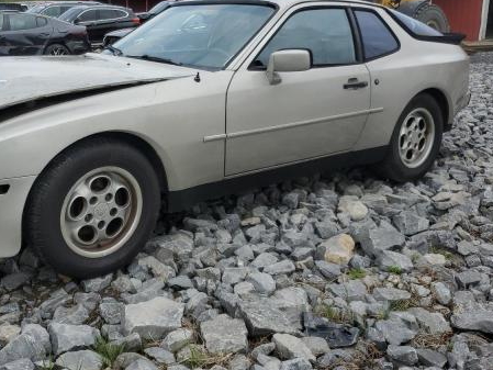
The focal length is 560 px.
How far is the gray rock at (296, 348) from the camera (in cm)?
241.2
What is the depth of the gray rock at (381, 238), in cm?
341.0
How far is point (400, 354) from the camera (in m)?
2.375
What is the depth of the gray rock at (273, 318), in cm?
261.9
